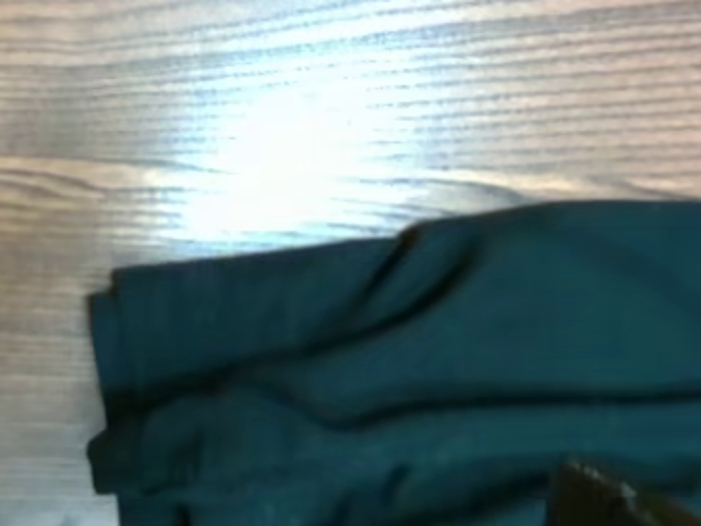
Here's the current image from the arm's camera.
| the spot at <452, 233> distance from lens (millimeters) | 321 |
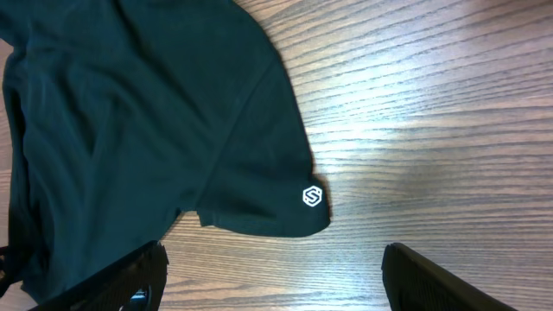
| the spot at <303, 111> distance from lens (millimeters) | 271 |
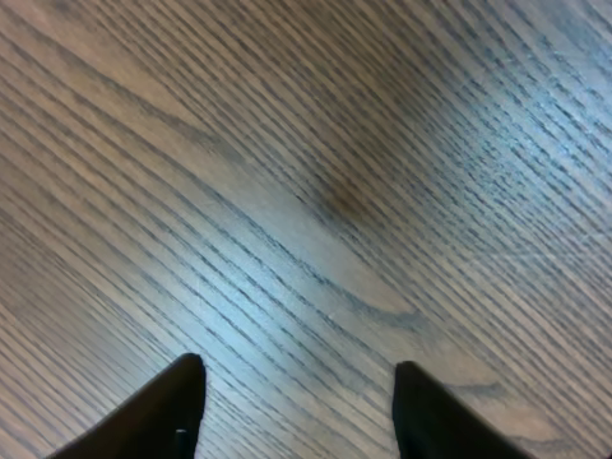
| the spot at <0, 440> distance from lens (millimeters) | 199 |
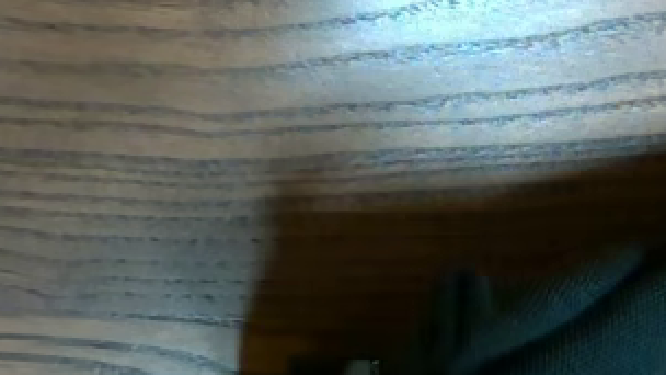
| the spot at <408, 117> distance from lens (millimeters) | 164 |
